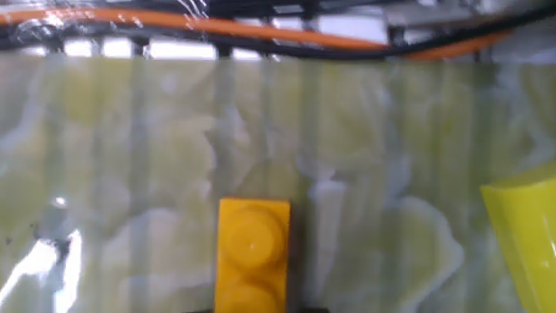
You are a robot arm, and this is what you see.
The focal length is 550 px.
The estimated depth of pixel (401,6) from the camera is 25.4 cm.
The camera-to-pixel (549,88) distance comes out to 26.0 cm.
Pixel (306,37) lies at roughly 25.4 cm from the camera.
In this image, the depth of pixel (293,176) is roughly 26.2 cm.
